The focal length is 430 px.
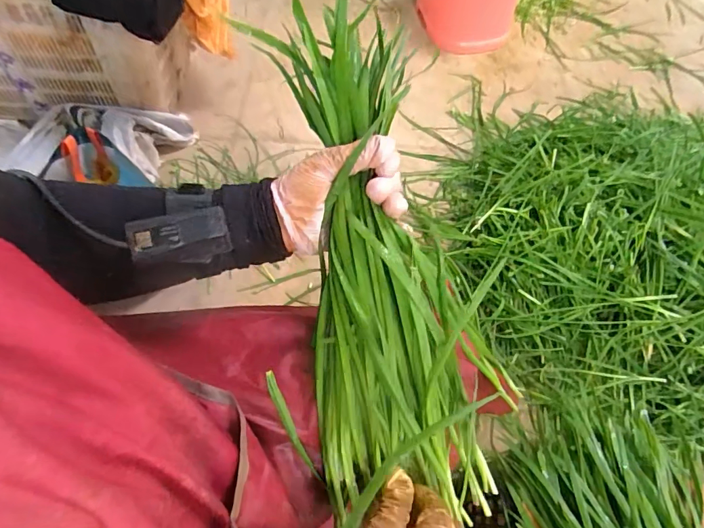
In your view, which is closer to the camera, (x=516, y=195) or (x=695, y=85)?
(x=516, y=195)

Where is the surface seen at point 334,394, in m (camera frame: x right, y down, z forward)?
(-0.015, 0.112, 0.357)

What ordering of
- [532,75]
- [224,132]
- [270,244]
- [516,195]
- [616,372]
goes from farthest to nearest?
[532,75], [224,132], [516,195], [616,372], [270,244]

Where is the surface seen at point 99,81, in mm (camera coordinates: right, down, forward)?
(-585, -415, 1041)

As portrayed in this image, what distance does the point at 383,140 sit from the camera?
336mm

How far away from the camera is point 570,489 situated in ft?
1.580

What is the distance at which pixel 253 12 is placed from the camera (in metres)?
1.521

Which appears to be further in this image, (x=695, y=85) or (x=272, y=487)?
(x=695, y=85)

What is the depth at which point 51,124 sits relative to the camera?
1.071m

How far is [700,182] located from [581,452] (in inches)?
30.81

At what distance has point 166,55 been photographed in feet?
3.545

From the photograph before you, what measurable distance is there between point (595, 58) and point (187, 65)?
1.287m

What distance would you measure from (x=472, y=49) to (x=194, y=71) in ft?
2.862

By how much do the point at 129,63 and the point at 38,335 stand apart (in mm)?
1005

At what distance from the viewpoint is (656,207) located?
2.969 feet

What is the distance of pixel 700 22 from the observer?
5.368 feet

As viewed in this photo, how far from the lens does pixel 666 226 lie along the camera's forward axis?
922 millimetres

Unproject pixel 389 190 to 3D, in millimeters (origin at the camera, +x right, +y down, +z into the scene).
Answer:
(28, -54, 334)

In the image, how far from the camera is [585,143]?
108.4cm

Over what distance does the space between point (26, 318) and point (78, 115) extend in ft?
3.570

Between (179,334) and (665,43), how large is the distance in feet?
6.133

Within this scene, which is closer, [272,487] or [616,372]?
[272,487]

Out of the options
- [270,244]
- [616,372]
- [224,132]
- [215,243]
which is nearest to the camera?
[215,243]
